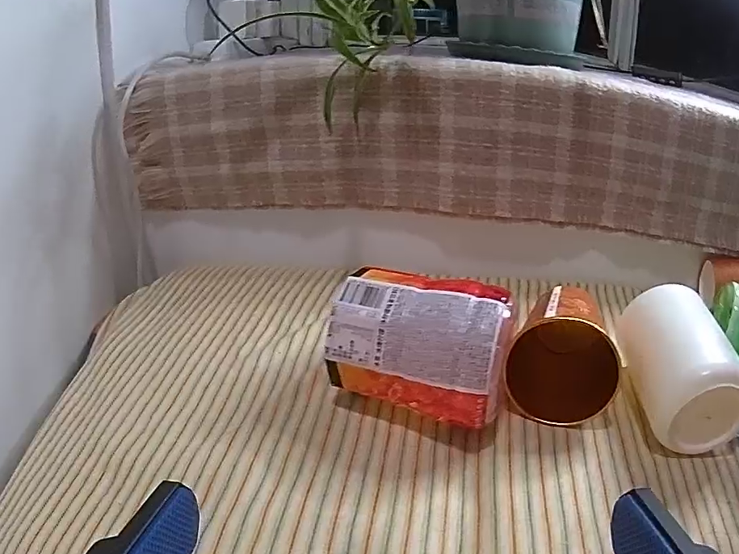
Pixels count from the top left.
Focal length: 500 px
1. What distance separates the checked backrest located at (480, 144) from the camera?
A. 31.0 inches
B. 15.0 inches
B
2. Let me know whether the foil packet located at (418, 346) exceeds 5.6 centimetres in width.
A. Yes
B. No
A
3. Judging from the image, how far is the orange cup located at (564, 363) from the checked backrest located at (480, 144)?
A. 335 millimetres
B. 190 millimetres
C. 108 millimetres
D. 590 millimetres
B
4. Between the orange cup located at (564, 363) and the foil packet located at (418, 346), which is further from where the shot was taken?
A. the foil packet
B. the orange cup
B
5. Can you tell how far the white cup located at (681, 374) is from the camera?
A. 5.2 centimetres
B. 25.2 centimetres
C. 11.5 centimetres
B
